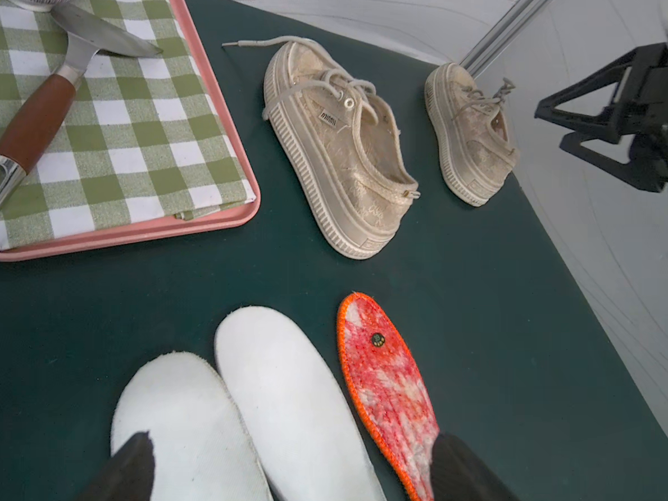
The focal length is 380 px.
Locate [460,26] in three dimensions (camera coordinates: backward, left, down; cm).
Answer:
(-67.0, -21.3, -35.8)

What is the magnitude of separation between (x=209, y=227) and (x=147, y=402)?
0.125 metres

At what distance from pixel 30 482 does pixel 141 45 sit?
0.324 m

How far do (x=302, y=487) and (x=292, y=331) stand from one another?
9.5 cm

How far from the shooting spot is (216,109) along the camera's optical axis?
34.3 centimetres

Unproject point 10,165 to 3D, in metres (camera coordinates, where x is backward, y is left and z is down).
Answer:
(-0.212, 0.198, -0.049)

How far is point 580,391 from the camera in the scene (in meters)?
0.485

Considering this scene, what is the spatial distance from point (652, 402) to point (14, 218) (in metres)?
0.806

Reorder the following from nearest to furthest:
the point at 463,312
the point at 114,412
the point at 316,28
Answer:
1. the point at 114,412
2. the point at 463,312
3. the point at 316,28

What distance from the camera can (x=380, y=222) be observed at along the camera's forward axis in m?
0.343

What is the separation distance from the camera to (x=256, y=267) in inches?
12.20

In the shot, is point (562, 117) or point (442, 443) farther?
point (562, 117)

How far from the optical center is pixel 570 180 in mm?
666

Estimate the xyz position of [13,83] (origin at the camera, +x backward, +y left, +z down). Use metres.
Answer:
(-0.255, 0.237, -0.115)

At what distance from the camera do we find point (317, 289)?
335 millimetres

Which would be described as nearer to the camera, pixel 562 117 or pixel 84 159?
pixel 84 159

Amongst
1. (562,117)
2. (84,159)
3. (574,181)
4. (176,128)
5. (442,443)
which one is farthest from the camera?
(574,181)

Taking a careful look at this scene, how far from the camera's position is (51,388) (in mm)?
199

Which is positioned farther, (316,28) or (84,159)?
(316,28)

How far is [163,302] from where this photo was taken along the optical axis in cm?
25.4

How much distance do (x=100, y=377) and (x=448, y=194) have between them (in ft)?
1.479

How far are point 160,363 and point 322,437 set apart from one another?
118 millimetres

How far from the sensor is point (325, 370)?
11.10 inches
